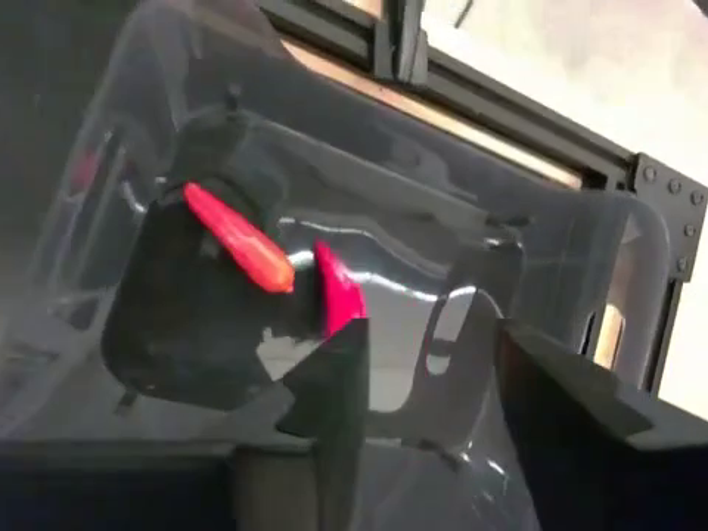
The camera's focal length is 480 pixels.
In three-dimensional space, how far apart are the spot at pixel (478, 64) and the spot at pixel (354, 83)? Roughly 0.073 meters.
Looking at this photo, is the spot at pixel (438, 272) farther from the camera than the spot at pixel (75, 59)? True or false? True.
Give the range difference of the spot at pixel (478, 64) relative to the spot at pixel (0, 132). Roughly 0.056 meters.
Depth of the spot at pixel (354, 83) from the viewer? Roughly 0.216 meters.
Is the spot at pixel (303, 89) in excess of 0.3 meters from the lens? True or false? False.
